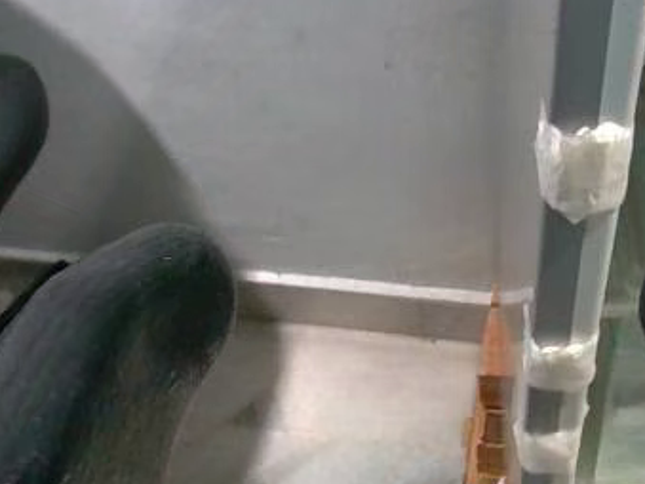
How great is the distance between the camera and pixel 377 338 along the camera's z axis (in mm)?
1076

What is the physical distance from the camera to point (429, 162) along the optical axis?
887 mm

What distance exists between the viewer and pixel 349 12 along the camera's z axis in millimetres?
800

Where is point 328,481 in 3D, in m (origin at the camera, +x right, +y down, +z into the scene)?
(0.008, 0.291, 0.936)

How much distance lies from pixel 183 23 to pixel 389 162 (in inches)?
11.02

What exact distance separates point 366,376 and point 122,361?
978 millimetres

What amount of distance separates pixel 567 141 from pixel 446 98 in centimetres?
54.8

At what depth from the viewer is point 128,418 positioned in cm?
7.4

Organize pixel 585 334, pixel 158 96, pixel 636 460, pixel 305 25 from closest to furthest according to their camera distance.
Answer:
pixel 585 334 → pixel 636 460 → pixel 305 25 → pixel 158 96

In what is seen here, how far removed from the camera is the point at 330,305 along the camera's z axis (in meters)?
1.066

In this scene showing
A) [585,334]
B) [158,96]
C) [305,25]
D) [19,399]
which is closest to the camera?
[19,399]

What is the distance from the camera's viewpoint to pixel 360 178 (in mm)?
924

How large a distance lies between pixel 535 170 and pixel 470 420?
2.168ft

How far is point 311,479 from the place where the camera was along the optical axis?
0.941 metres

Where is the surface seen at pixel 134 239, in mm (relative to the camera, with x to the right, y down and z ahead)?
(-22, 0, 91)

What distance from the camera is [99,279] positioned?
0.259 ft

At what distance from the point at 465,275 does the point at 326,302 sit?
202 mm

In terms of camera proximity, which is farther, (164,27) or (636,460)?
(164,27)

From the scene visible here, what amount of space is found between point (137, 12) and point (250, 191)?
25.3cm

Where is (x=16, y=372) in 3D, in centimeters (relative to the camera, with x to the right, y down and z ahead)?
(-2.5, 1.1, 6.6)

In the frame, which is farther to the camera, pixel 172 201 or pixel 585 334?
pixel 172 201

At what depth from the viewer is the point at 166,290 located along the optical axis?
0.279 ft

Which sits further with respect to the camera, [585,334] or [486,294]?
[486,294]
